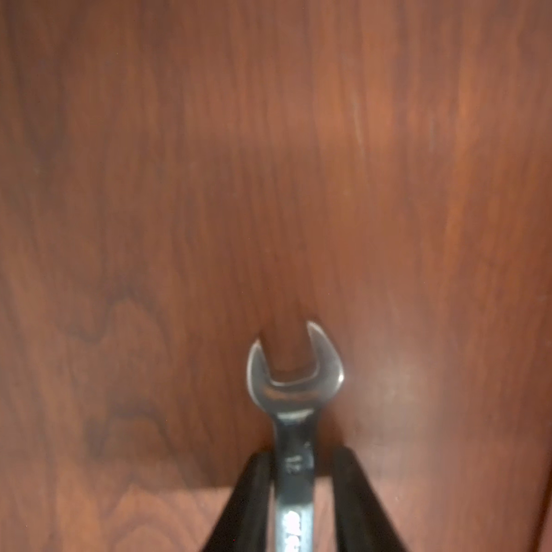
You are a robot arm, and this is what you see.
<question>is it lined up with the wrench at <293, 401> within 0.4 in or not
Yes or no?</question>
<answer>No.</answer>
